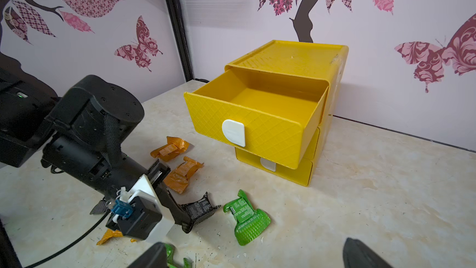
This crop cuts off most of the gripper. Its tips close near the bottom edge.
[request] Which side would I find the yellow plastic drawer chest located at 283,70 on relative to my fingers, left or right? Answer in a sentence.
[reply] For alignment with the yellow plastic drawer chest located at 283,70, the direction of travel is right.
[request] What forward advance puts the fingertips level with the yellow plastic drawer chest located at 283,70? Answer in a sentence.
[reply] In the pointing direction, the distance still to close between the jaws and the yellow plastic drawer chest located at 283,70 is 0.272 m.
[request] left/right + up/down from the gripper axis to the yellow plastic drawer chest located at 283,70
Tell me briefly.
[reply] Shift 0.044 m to the right and 0.055 m up.
